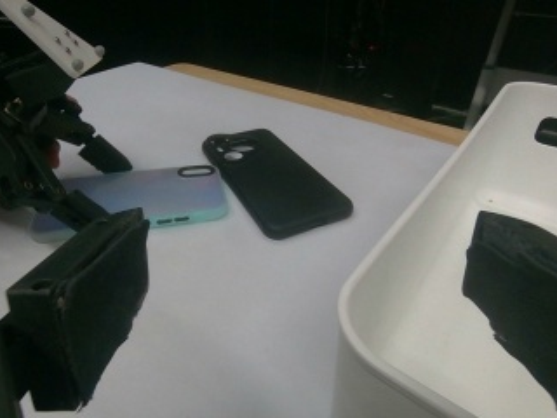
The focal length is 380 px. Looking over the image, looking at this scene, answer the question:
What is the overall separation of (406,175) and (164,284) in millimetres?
237

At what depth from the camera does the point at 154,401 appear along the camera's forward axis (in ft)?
0.58

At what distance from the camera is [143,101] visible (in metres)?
0.50

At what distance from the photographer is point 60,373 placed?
63 mm

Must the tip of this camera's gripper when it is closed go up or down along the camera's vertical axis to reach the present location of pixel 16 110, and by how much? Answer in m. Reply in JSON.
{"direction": "up", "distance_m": 0.069}

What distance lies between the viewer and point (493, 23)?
1482 millimetres

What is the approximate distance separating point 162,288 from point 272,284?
0.07 m

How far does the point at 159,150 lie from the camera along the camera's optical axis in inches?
15.12

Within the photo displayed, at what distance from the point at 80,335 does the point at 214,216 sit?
22.9 centimetres

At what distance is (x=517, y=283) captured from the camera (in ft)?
0.25

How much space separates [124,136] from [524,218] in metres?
0.39

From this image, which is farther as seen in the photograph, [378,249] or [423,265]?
[423,265]

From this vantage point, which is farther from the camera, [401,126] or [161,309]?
[401,126]

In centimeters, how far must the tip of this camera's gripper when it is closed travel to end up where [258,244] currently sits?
16.0

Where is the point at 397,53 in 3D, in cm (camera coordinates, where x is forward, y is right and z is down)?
(191.1, 59.8, -78.3)

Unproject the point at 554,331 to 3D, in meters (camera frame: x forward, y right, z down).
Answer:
(0.070, 0.050, 0.022)

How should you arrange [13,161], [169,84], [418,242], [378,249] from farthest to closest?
1. [169,84]
2. [13,161]
3. [418,242]
4. [378,249]

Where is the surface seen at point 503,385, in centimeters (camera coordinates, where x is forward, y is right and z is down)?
(18.6, 10.9, 8.6)

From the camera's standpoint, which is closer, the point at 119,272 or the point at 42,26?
the point at 119,272

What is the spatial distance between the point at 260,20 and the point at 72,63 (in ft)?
4.58

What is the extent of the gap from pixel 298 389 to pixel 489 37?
5.732ft

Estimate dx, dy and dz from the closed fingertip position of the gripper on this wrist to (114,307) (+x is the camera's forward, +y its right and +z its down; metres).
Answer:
(-0.036, -0.039, 0.014)

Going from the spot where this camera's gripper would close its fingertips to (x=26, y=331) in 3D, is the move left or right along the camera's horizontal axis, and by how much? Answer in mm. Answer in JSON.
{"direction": "left", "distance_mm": 47}

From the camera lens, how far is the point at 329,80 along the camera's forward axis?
1.66 metres

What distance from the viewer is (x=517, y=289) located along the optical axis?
0.254ft

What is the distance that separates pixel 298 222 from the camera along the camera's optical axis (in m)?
0.28

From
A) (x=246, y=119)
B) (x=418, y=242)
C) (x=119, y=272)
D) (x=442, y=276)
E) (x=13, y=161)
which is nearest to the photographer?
(x=119, y=272)
